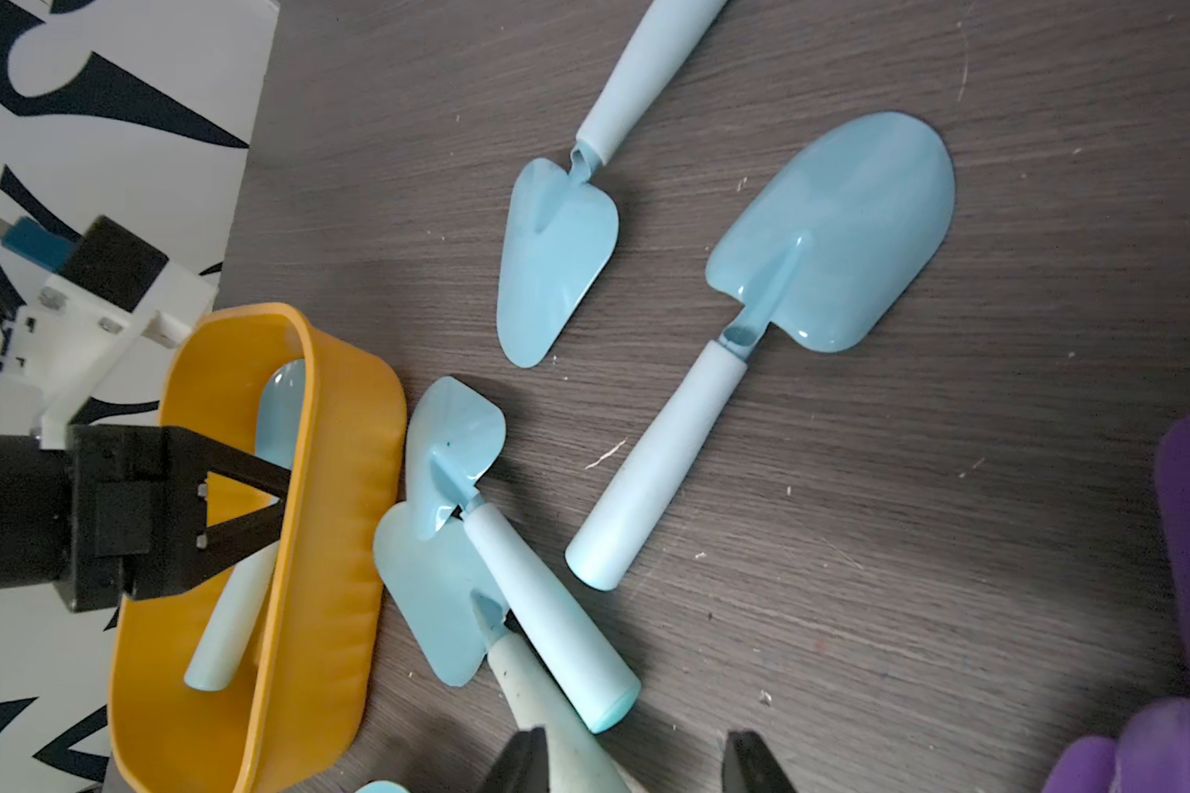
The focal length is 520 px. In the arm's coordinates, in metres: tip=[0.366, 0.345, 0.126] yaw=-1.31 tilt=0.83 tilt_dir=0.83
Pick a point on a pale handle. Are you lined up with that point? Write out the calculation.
Pale handle: at (580, 777)
Where the gripper would land if it went straight down: (799, 669)
Error right in the image ≈ -0.073 m
Error up in the image ≈ -0.036 m
Image right, in the arm's axes = (cos(yaw), sin(yaw)) = (cos(-1.31), sin(-1.31)) = (0.258, -0.966)
Image up, in the arm's axes = (-sin(yaw), cos(yaw)) = (0.966, 0.258)
Move = error right × image right + error up × image up = -0.073 × (0.258, -0.966) + (-0.036) × (0.966, 0.258) = (-0.054, 0.061) m
Goal = tip + move = (0.366, 0.345) + (-0.054, 0.061) = (0.312, 0.406) m
Distance to move = √((-0.054)² + 0.061²) = 0.081 m
Lined up (within 0.02 m)? 0.081 ≥ 0.02, so no
